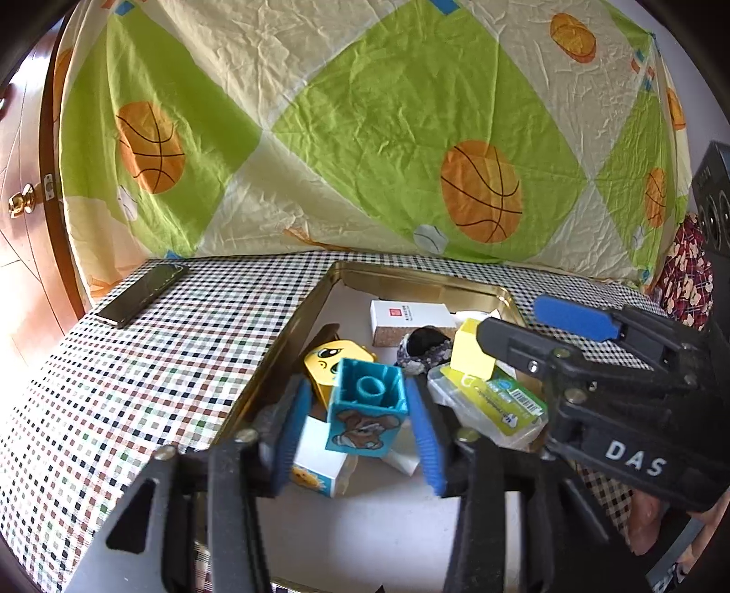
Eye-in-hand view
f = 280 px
Q: How far are the teal toy block at pixel (367, 413) and the green-labelled plastic case at pixel (491, 402) from each other?
(A) 34.3 cm
(B) 4.7 cm
(C) 9.2 cm
(D) 17.7 cm
A: C
Q: What depth does the camera see the gold metal tray at pixel (424, 276) at?
(A) 228.6 cm
(B) 114.9 cm
(C) 57.7 cm
(D) 29.0 cm
A: D
Q: Which is nearer in depth, the white sun-print block at pixel (315, 465) or the yellow face block at pixel (326, 360)?
(A) the yellow face block
(B) the white sun-print block
A: B
Q: distance camera the green-labelled plastic case at pixel (491, 402)
(A) 7.7 cm
(B) 28.3 cm
(C) 14.7 cm
A: C
